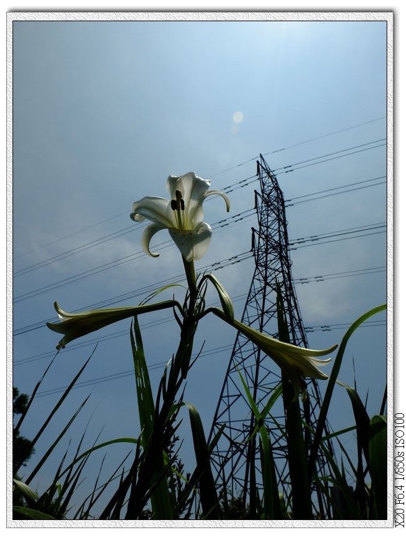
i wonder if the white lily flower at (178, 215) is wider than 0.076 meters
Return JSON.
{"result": true}
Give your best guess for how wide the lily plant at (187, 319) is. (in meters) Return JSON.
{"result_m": 0.343}
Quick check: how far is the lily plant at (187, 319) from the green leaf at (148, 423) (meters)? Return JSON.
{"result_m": 0.147}
